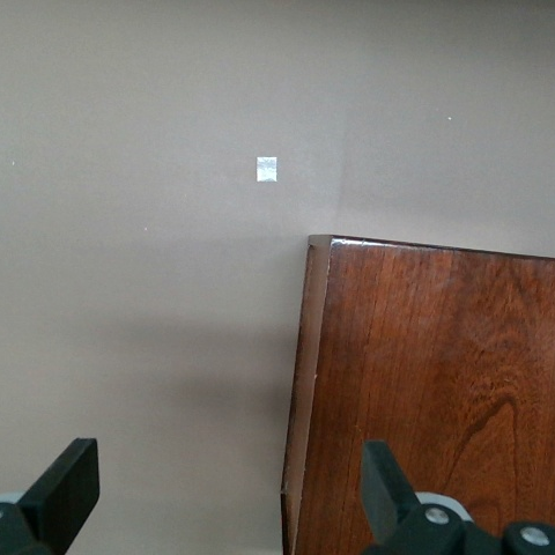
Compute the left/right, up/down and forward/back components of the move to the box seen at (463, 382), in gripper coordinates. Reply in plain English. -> It's 17.4 centimeters to the right, 3.4 centimeters down and 19.1 centimeters forward.
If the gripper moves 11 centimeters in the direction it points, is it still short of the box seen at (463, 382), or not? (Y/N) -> Y.
